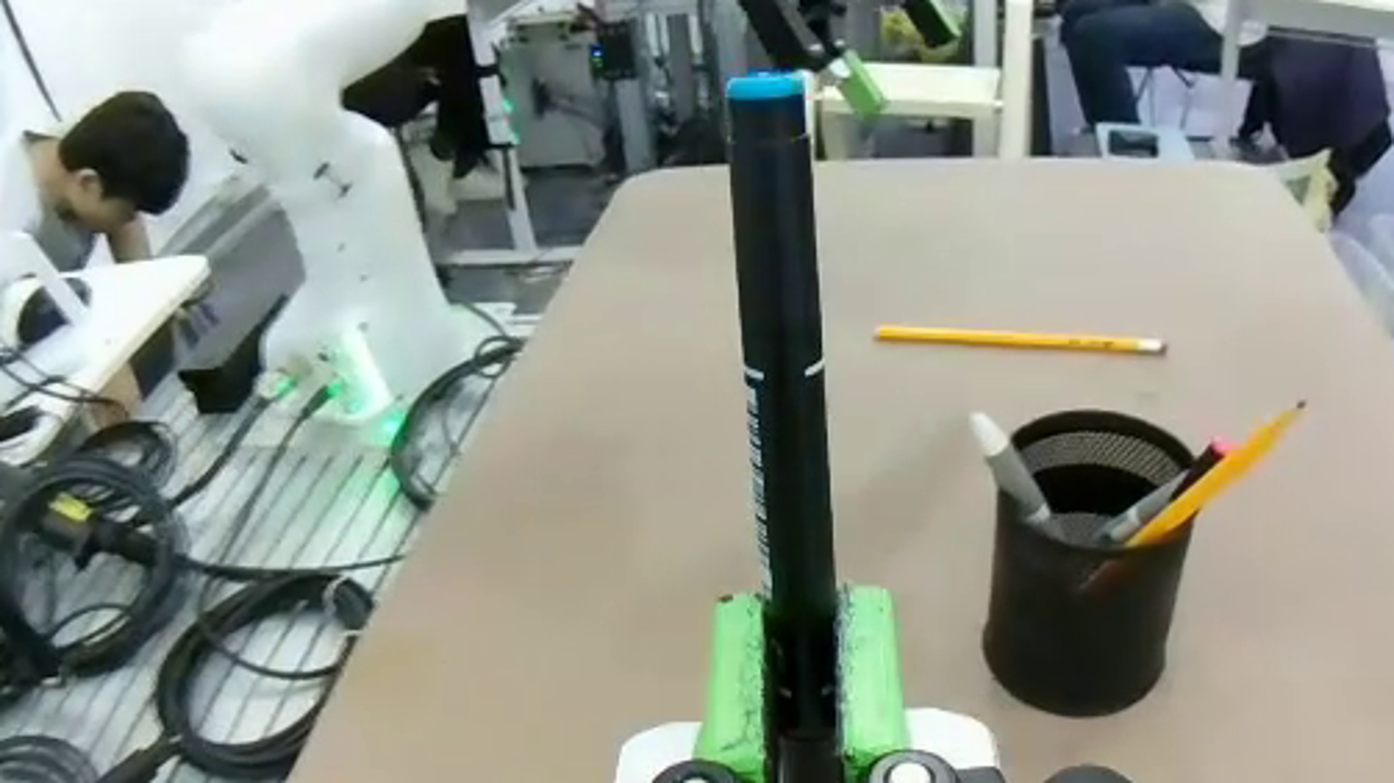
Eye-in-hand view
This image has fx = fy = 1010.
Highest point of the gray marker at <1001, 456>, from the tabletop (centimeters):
11.9
